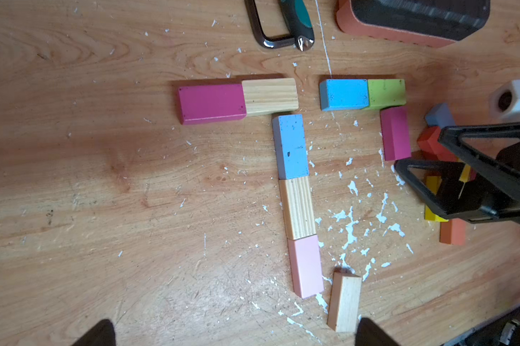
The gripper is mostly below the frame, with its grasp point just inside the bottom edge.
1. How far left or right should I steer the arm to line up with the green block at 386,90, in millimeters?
right: 182 mm
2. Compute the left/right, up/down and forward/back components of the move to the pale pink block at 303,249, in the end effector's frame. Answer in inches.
right: 2.8 in, then down: 2.9 in, then forward: 5.4 in
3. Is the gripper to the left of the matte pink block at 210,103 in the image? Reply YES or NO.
NO
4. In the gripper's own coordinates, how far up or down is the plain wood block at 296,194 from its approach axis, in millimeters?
down: 23 mm
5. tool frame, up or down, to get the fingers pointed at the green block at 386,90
up
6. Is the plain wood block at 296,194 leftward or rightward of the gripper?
right
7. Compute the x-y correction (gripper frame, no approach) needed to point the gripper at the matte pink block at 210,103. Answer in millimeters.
left: 21 mm, then up: 60 mm
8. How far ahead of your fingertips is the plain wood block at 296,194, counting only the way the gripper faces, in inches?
6.3 in
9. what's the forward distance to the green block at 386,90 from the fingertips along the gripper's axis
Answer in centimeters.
24.7 cm
